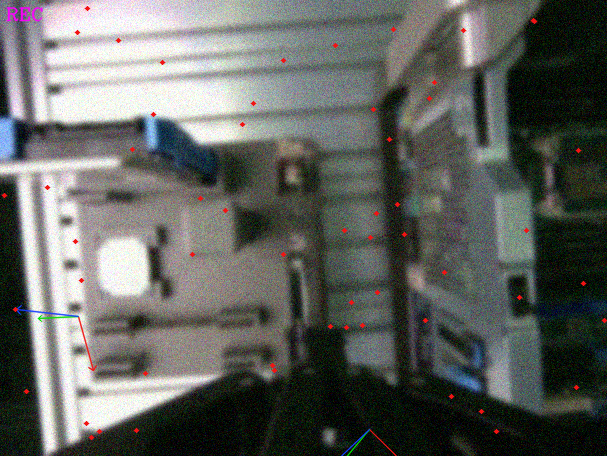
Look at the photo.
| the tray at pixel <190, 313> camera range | 33.2 cm. |
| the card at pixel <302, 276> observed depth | 25.8 cm. |
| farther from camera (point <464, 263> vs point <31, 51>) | Point <31, 51>. |
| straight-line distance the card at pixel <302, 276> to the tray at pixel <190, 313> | 13.1 cm. |
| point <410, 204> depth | 30.4 cm. |
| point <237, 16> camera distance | 33.3 cm. |
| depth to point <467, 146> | 19.5 cm. |
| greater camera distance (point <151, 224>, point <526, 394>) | Point <151, 224>. |
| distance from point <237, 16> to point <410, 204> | 22.7 cm. |
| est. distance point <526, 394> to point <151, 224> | 29.8 cm. |
